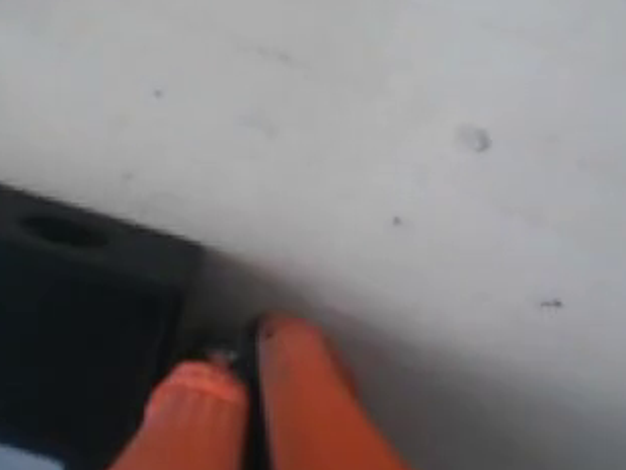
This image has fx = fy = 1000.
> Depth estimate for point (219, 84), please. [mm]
121 mm
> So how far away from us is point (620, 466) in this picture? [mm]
129 mm
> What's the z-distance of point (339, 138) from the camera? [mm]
122 mm
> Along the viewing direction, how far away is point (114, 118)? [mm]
122 mm
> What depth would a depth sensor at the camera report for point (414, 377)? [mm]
127 mm
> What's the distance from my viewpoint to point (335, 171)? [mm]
123 mm
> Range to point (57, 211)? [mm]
118 mm
